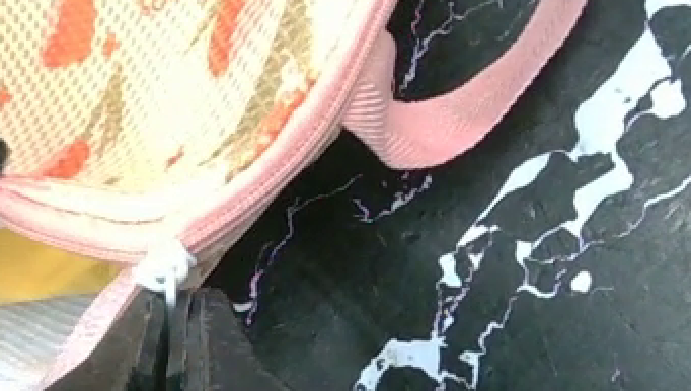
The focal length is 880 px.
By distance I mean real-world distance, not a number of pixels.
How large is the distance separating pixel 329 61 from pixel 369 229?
75mm

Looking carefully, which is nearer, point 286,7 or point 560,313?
point 286,7

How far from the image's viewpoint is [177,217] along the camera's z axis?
0.14m

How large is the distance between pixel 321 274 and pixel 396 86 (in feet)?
0.16

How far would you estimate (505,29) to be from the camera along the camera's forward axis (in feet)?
0.70

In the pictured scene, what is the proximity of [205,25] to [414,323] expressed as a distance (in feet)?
0.27

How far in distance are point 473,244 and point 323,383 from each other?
48mm

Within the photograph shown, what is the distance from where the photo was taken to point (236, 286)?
222mm

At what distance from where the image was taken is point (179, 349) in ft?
0.39

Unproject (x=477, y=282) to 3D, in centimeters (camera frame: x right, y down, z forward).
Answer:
(2.9, 2.0, 20.4)

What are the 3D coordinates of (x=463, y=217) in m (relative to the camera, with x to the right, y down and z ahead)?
(0.026, 0.005, 0.208)

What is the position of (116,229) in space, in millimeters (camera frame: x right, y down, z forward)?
(-37, 6, 138)

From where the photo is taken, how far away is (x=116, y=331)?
0.11 meters

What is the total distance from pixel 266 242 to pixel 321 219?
0.051ft

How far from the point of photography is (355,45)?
14.9 cm

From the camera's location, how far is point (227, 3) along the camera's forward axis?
0.567 feet

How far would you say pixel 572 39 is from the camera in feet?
0.68

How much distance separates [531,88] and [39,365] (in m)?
0.12

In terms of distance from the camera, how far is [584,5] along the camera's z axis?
0.21 m
